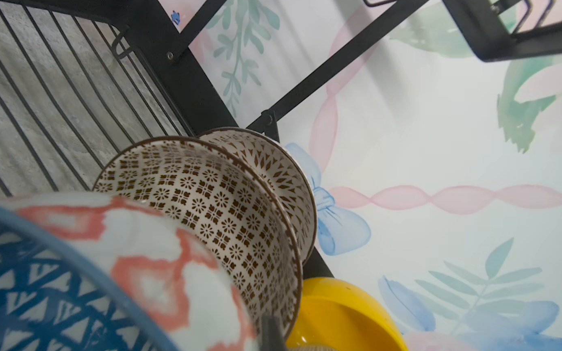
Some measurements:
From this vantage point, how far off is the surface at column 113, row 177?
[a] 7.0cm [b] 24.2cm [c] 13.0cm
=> c
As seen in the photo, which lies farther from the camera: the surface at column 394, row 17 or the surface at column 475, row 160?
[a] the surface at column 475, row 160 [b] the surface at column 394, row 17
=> a
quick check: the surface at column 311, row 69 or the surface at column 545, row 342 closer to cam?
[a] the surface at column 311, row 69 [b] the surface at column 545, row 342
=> a
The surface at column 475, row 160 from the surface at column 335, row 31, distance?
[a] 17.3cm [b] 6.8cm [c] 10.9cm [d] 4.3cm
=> a
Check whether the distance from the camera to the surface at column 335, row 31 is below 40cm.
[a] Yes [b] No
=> a
